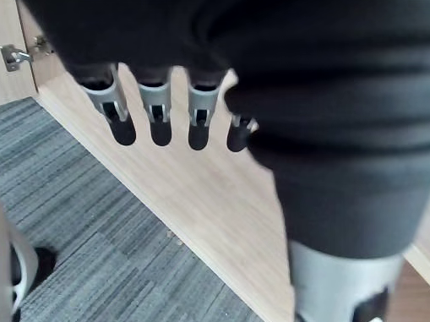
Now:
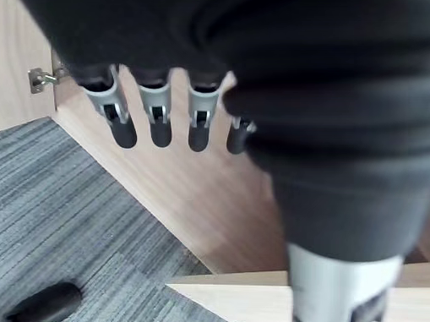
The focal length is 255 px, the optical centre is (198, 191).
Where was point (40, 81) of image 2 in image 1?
[15, 59]
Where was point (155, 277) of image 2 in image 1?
[136, 258]
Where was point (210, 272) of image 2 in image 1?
[195, 255]
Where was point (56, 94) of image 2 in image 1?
[34, 73]
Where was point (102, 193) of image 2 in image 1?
[84, 174]
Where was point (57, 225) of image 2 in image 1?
[38, 203]
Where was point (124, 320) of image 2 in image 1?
[103, 298]
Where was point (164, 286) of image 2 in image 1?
[145, 267]
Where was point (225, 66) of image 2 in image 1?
on the gripper
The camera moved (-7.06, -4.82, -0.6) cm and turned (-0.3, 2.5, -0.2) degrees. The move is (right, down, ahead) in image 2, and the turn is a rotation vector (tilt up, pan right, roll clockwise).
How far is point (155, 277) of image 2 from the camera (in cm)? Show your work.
Same point in image 1: (136, 258)
Lens distortion: small
Corrected for the turn = (136, 258) rotated by (0.3, -2.5, 0.2) degrees = (124, 257)
Shift in x = 124 - 155 = -31 px
Pixels from centre = 124 - 198 = -74 px
Depth = (focal length * move right - pixels from centre * move ahead) / shift = (255 * (-7.06) - (-74) * (-0.6)) / (-31) = (-1800.3 - 44.4) / (-31) = -1844.7 / (-31) = 59.5 cm
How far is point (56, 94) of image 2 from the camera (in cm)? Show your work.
Same point in image 1: (34, 73)
Lens distortion: small
Corrected for the turn = (34, 73) rotated by (0.3, -2.5, 0.2) degrees = (18, 67)
Shift in x = 18 - 56 = -38 px
Pixels from centre = 18 - 198 = -180 px
Depth = (focal length * move right - pixels from centre * move ahead) / shift = (255 * (-7.06) - (-180) * (-0.6)) / (-38) = (-1800.3 - 108) / (-38) = -1908.3 / (-38) = 50.2 cm
